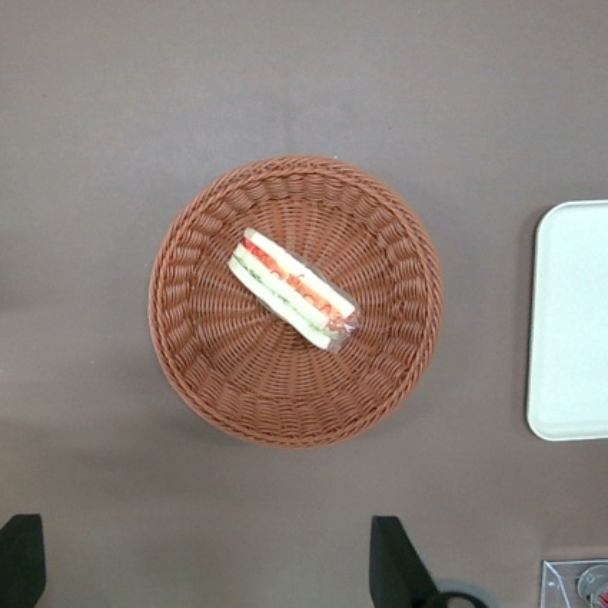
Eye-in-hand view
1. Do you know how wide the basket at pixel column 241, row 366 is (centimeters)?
29 centimeters
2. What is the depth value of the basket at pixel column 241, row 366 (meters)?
0.61 meters
